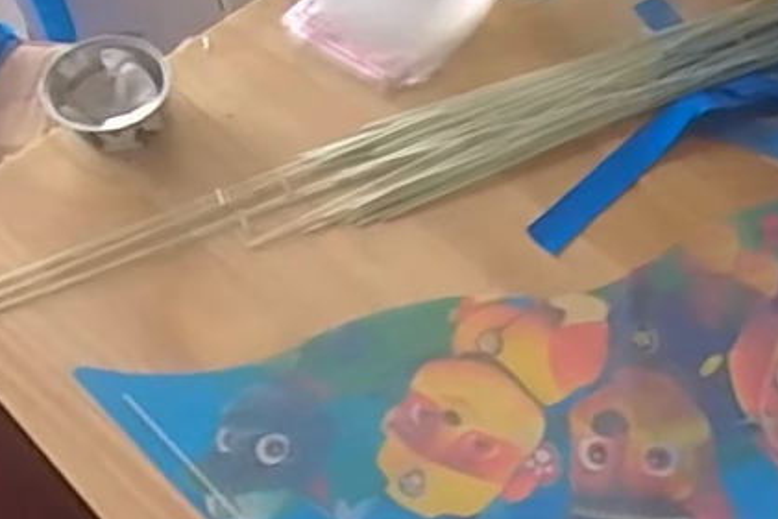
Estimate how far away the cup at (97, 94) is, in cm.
73.4
